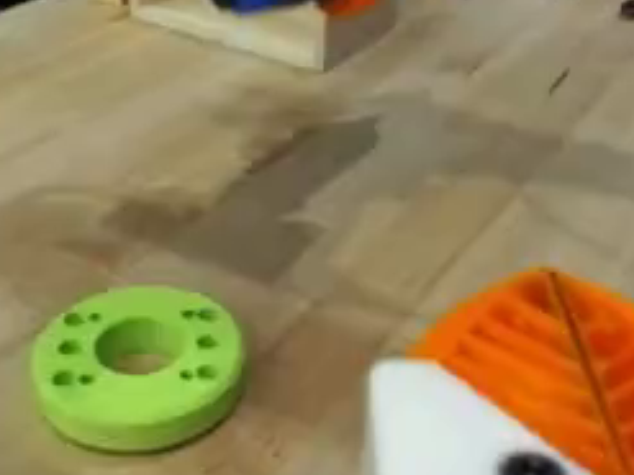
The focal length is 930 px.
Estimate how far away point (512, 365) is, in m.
0.137
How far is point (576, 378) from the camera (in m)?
0.135
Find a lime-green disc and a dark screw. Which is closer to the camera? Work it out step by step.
Lime-green disc: at (137, 358), depth ≈ 41.1 cm
Dark screw: at (530, 473), depth ≈ 11.4 cm
Compare the depths: 11.4 < 41.1
Closer: dark screw
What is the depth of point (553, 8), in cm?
81.4
